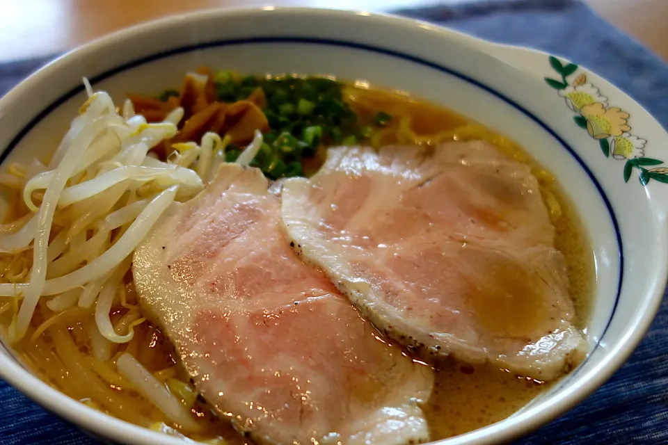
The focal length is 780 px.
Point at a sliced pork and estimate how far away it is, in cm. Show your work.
Position in the image: (440, 252)
Edges: (290, 179), (584, 342)
Size in pixels = sqrt((584 - 290)^2 + (342 - 179)^2) = 336 px
Real size ≈ 9.0 cm
Distance = focal length * real size / size in pixels = 780 * 9.0 / 336 = 20.9 cm
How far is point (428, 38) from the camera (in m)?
0.248
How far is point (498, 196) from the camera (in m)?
0.227
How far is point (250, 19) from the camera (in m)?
0.252
